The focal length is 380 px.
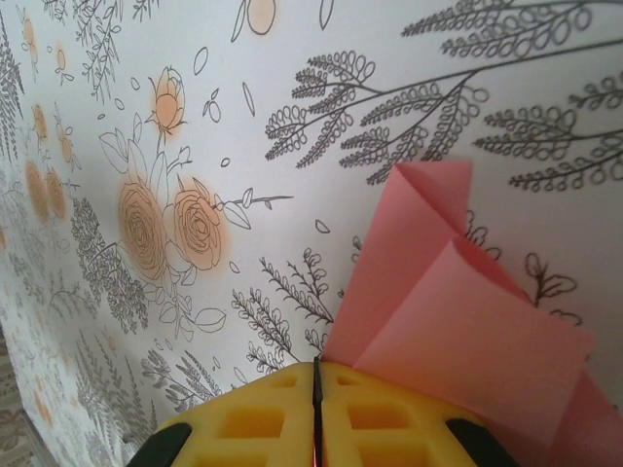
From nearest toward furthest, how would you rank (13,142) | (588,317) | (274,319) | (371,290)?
(588,317), (371,290), (274,319), (13,142)

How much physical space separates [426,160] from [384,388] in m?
0.044

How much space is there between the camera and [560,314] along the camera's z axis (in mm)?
56

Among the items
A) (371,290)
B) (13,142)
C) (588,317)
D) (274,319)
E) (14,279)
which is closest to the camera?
(588,317)

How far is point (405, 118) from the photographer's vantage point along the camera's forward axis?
0.066 m

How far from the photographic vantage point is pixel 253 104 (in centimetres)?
9.0

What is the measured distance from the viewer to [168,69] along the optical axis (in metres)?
0.111

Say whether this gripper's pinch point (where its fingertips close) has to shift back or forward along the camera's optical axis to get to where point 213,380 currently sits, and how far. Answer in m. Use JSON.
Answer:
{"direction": "forward", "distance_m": 0.041}

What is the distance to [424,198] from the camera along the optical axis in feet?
0.215

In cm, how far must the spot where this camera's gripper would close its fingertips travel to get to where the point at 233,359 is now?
4.0

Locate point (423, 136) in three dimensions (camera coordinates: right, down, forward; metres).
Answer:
(0.019, -0.016, 0.064)

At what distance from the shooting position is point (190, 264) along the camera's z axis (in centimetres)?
12.7

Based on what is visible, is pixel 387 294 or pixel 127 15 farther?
pixel 127 15

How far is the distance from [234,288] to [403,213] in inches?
2.49

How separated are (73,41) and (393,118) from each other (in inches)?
5.99

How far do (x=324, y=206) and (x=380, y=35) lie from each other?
3.4cm

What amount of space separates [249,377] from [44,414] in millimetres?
453

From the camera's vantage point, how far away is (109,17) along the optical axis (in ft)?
0.422

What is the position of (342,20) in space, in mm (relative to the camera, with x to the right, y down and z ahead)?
(5, -39, 70)

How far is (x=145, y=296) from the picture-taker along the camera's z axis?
158mm

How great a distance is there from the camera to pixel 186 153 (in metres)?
0.114

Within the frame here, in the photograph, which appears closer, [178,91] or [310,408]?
[310,408]

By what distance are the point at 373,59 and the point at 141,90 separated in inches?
3.54

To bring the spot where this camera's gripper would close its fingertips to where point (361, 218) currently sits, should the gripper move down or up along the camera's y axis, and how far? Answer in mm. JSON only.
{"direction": "up", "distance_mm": 39}

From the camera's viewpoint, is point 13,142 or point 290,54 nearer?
point 290,54

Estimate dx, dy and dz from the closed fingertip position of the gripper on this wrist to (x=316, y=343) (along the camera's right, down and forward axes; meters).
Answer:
(-0.001, -0.008, 0.000)

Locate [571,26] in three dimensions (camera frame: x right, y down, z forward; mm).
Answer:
(33, -26, 48)
